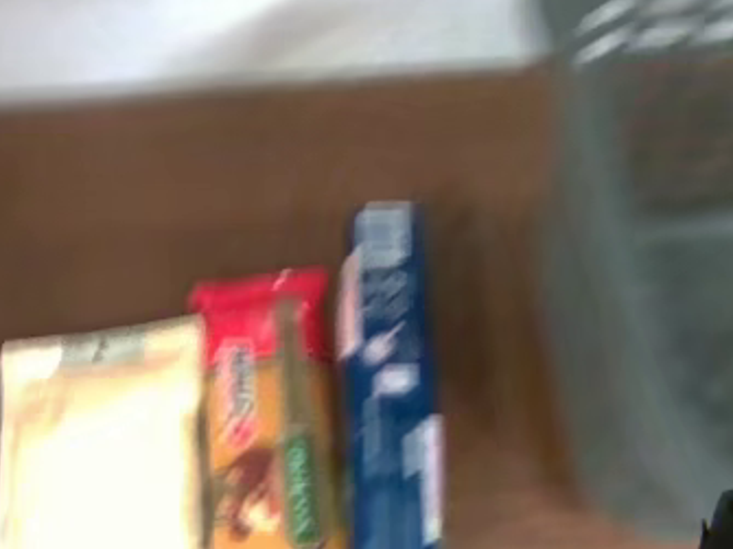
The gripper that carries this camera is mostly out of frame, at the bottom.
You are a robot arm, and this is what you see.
Question: Is 50 cm more than the distance from the fingertips to the blue box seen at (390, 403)? Answer yes or no.
Answer: yes

Question: How far does the TCP still need to travel forward to reach the level of the pale yellow packet, in centimeters?
Answer: 30.2 cm

Question: Side offset from my fingertips to the pale yellow packet, in centimeters?
Answer: left 17.6 cm

